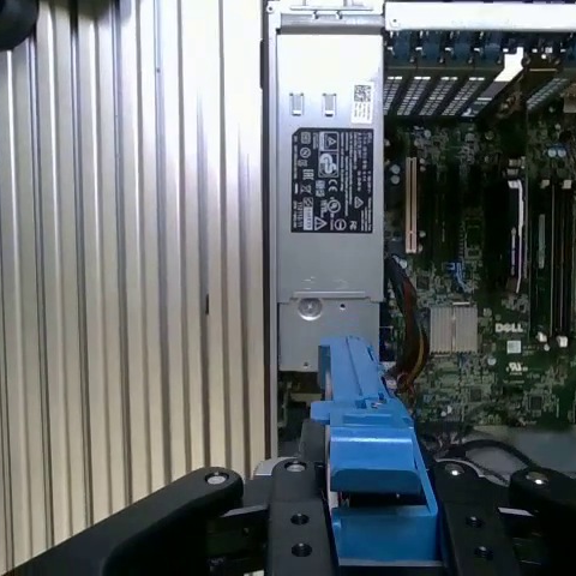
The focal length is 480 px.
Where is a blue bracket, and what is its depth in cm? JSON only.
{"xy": [375, 456], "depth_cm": 10.7}
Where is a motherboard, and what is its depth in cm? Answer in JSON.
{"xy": [545, 233], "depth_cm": 44.0}
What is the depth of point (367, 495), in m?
0.106
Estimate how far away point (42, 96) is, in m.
0.466
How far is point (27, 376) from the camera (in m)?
0.471
